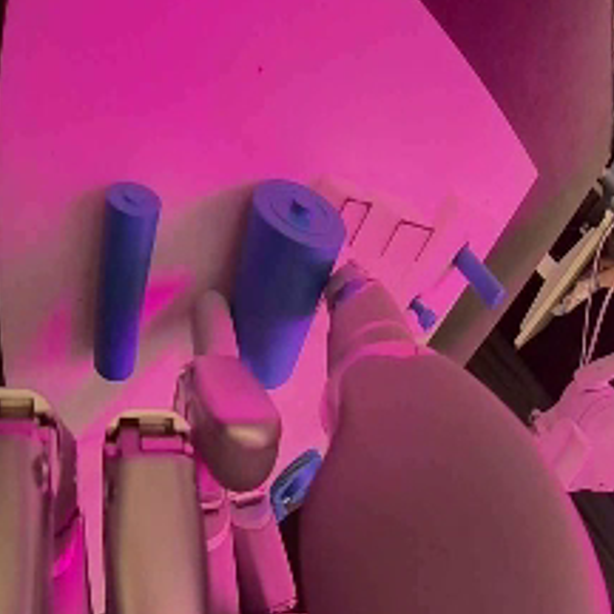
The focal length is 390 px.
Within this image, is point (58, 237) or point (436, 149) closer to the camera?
point (58, 237)

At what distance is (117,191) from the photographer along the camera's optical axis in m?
0.093

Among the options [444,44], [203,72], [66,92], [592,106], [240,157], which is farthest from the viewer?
[592,106]

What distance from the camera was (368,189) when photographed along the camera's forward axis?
0.570ft

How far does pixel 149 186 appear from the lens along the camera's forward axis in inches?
4.13

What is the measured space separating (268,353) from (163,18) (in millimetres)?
93

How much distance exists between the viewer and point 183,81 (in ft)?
0.310

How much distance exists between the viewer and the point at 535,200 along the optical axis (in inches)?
14.73

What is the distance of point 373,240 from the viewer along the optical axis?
17.1 centimetres

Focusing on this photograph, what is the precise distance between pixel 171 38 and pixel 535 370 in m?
2.700

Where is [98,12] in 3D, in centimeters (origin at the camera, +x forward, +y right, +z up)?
(7.1, -4.5, 5.5)

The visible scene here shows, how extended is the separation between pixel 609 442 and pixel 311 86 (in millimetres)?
379

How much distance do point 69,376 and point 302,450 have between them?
0.824 feet

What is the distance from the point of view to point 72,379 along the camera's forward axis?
12.1 centimetres

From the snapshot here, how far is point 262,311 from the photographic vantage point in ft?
0.423

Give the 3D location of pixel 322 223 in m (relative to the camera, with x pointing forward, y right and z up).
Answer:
(0.125, 0.005, 0.022)

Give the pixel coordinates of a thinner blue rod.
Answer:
(123, 277)

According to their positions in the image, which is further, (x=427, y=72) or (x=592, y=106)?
(x=592, y=106)
